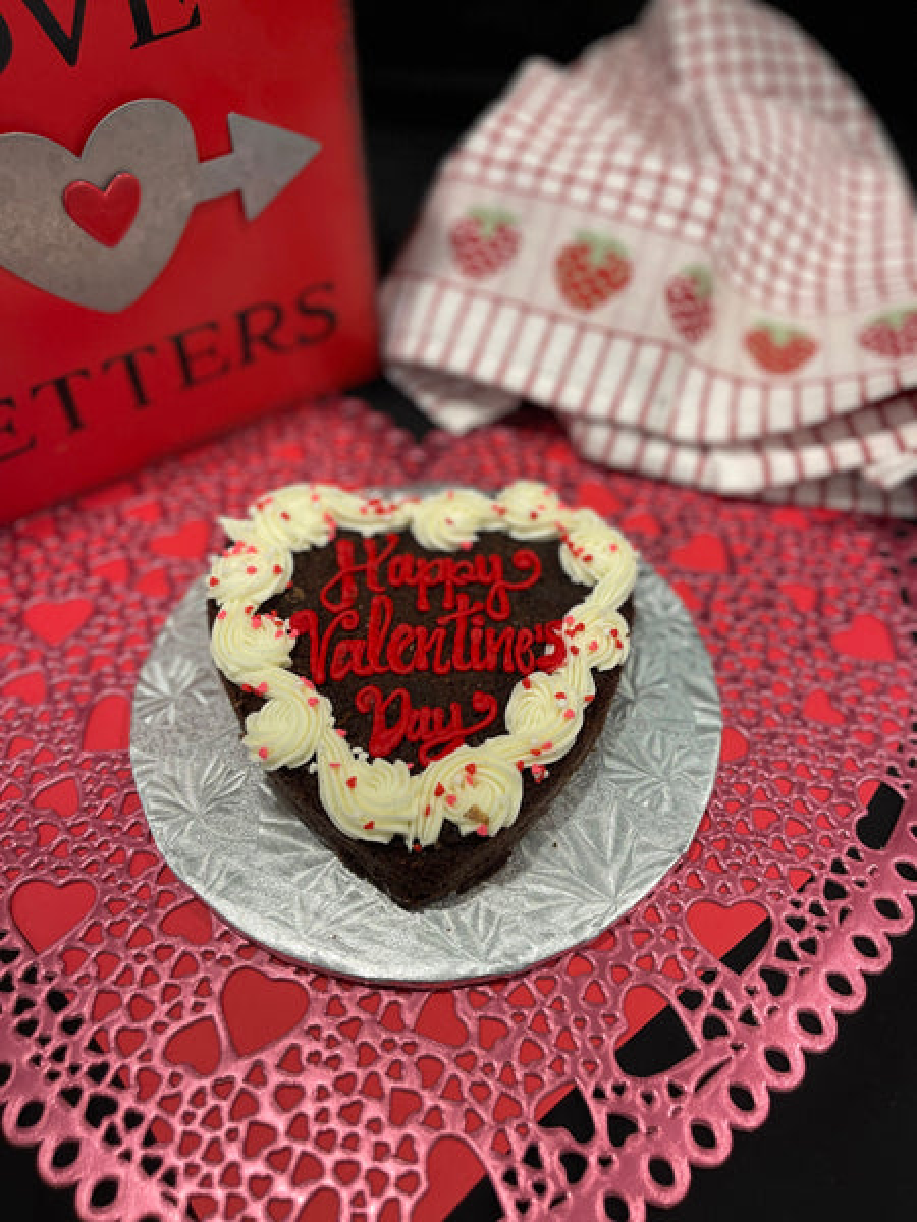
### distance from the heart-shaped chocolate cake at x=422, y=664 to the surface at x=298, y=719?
About 5.1 cm

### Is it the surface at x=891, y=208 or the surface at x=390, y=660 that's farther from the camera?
The surface at x=891, y=208

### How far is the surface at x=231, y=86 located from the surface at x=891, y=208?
About 37.2 cm

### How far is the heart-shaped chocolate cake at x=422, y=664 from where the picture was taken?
About 50.8 cm

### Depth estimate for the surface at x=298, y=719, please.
About 48.9 cm

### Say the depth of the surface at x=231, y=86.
About 54.4 cm

